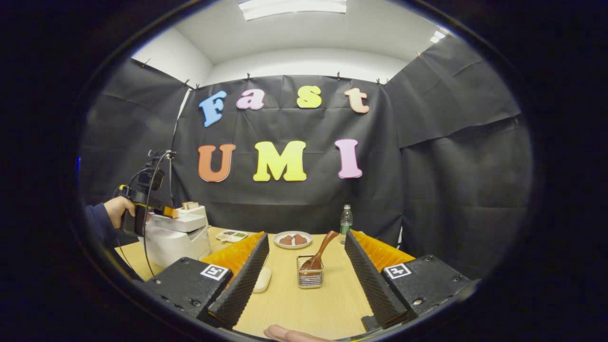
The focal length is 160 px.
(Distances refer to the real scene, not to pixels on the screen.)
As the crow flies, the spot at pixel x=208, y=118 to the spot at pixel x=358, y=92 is 48.6 in.
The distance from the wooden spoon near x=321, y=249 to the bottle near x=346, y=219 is 12.5 in.
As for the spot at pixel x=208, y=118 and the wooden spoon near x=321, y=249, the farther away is the spot at pixel x=208, y=118.
